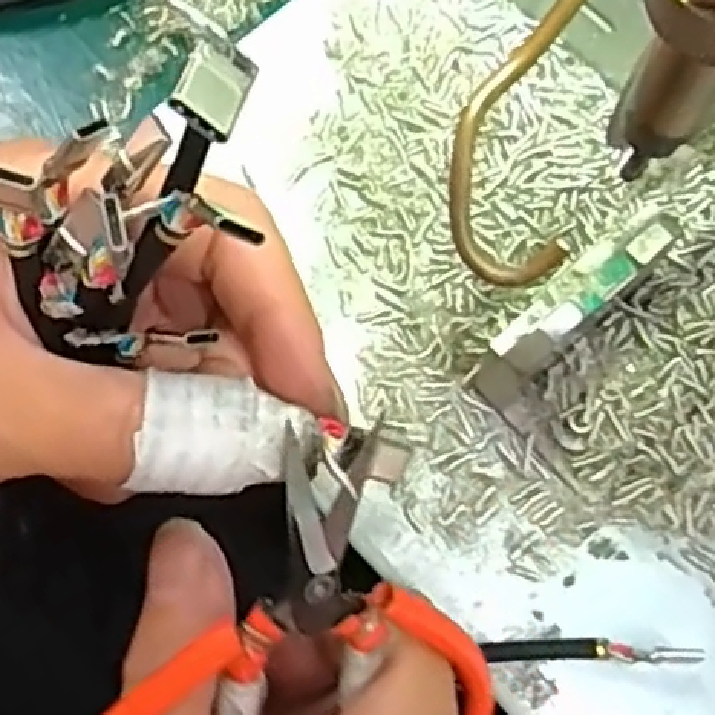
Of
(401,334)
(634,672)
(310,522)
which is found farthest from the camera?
(401,334)

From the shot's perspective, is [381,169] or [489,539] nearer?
[489,539]

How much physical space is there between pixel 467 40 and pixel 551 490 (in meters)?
0.125

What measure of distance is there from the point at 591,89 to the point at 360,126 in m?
0.064

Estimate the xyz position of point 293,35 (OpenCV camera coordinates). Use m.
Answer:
(-0.018, -0.089, 0.259)

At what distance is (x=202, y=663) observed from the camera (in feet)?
0.541

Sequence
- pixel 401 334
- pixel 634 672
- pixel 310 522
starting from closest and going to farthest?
pixel 310 522 < pixel 634 672 < pixel 401 334

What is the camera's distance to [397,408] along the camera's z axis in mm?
229

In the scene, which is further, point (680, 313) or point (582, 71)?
point (582, 71)

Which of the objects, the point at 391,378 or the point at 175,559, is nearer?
the point at 175,559

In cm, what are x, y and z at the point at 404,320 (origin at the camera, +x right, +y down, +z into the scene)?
(1.2, -0.9, 23.7)

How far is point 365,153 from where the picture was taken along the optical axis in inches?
9.80

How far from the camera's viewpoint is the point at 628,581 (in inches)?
8.61

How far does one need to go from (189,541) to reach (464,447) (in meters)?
0.077

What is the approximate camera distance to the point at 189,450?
15.4cm

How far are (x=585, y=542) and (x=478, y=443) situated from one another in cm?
3.4

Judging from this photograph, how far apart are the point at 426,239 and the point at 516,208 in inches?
0.98

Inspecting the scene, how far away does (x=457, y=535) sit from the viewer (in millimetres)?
223

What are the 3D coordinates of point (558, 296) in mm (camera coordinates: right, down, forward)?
(42, -13, 193)

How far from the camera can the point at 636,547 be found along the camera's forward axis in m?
0.221

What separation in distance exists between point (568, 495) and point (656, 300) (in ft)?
0.170

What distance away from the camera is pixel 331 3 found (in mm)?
262

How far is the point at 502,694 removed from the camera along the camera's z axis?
213mm
